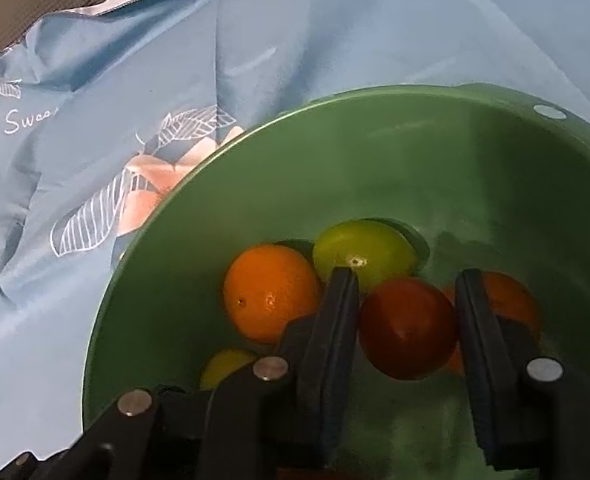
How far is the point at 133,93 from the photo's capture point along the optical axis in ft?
1.324

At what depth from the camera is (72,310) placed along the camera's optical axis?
304 mm

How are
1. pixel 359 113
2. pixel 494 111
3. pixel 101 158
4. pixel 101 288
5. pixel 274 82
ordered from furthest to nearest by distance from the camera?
pixel 101 158 > pixel 101 288 > pixel 274 82 > pixel 359 113 > pixel 494 111

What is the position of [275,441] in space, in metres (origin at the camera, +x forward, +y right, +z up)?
(0.074, -0.005, -0.035)

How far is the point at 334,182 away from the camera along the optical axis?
191 millimetres

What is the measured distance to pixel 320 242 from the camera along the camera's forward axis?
199 mm

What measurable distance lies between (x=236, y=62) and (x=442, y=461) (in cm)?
30.0

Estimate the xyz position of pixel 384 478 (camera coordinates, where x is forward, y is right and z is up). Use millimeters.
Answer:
(165, 30, -98)

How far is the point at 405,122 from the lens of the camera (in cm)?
16.0

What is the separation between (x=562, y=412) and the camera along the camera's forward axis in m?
0.061

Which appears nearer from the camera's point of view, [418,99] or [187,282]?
[418,99]

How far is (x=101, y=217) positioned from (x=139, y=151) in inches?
2.99

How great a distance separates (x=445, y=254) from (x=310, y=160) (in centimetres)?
7.0

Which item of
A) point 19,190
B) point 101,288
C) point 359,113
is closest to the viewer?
point 359,113

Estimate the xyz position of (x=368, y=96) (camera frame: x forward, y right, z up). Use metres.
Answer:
(0.158, 0.026, 0.052)

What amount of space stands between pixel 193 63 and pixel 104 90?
146 millimetres

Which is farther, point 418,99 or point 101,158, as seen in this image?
point 101,158

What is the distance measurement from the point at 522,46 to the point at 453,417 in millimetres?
213

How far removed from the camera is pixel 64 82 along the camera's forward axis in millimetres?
477

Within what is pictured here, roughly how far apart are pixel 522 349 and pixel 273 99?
0.219 m

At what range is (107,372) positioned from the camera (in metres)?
0.168

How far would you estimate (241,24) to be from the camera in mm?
364

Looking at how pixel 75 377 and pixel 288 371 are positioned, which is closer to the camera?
pixel 288 371
